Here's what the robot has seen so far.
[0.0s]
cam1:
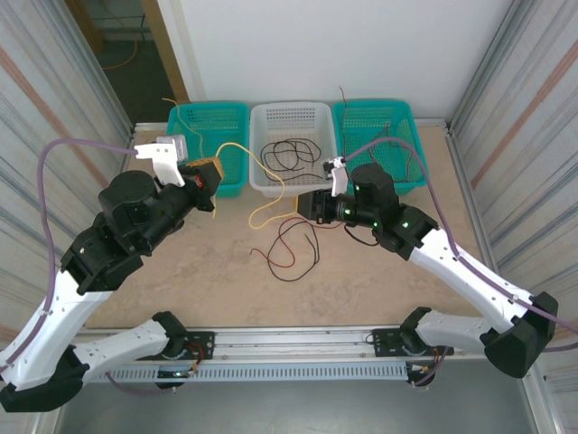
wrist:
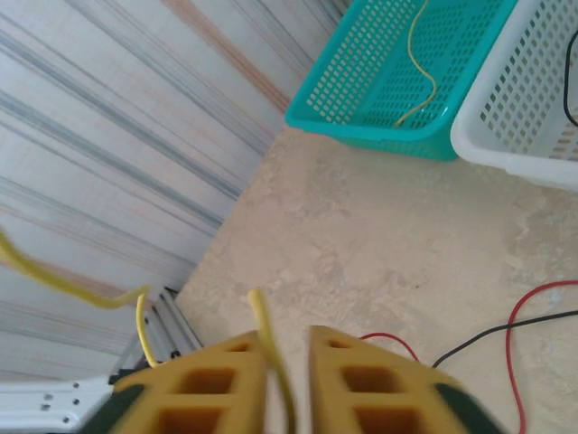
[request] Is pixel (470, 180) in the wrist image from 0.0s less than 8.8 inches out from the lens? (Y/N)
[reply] N.
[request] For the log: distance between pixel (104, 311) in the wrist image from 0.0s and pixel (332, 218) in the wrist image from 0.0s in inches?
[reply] Around 19.8 inches.
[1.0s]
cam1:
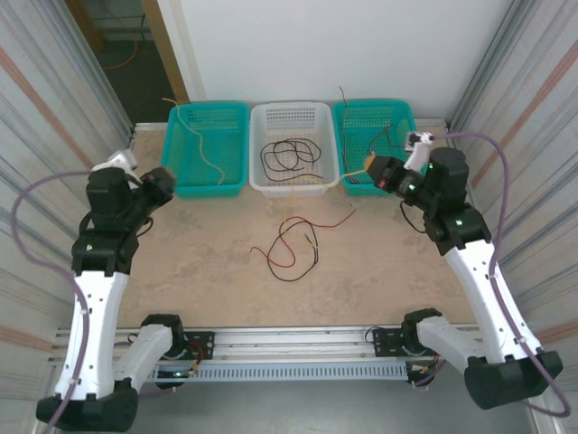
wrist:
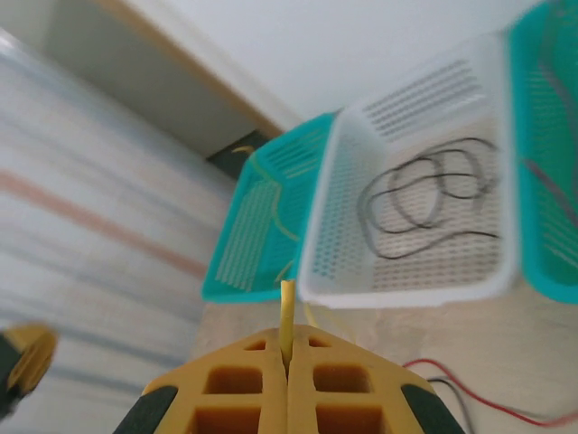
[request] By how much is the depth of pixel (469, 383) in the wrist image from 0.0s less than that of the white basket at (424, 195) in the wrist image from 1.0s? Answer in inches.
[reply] 7.9 inches.
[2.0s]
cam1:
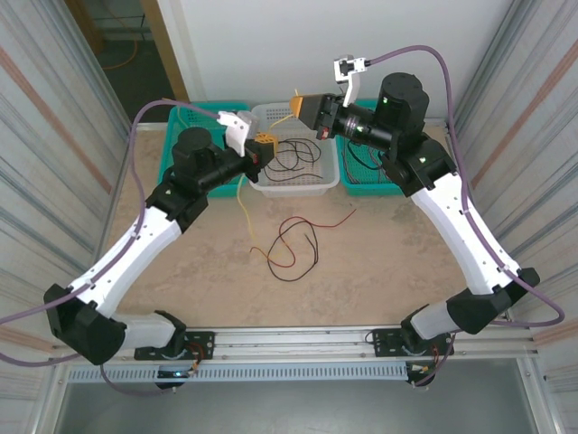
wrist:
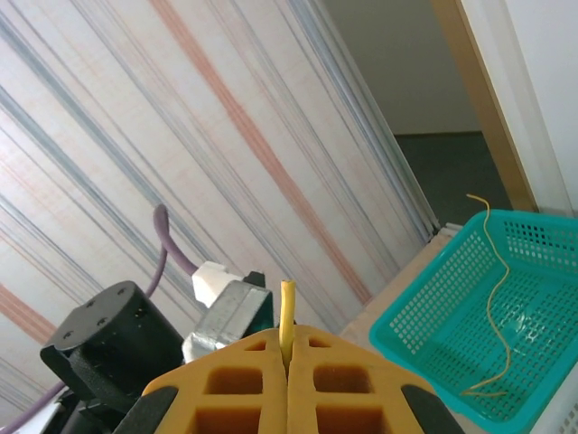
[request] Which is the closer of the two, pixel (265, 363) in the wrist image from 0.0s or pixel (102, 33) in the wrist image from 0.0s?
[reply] Pixel (265, 363) in the wrist image from 0.0s.
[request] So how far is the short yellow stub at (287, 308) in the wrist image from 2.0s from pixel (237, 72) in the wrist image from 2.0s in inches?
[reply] Around 26.7 inches.
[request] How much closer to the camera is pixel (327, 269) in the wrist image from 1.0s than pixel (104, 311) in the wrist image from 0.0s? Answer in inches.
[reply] 8.2 inches.
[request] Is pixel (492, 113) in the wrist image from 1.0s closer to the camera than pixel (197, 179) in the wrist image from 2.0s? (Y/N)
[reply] Y.
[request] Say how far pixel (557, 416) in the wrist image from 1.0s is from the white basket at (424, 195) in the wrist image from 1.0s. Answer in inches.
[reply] Around 11.6 inches.
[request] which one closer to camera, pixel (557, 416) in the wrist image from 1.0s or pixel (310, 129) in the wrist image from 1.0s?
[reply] Pixel (557, 416) in the wrist image from 1.0s.
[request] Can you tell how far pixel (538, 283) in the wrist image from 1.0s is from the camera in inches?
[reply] Around 10.7 inches.
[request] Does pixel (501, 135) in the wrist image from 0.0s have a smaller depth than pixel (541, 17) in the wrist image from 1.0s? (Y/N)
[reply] Y.
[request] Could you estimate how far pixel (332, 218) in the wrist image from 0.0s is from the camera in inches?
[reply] Around 20.5 inches.
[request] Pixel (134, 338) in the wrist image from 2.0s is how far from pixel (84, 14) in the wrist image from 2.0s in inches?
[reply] Around 23.3 inches.
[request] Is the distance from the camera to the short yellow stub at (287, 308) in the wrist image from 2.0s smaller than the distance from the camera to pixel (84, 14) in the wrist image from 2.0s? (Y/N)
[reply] Y.
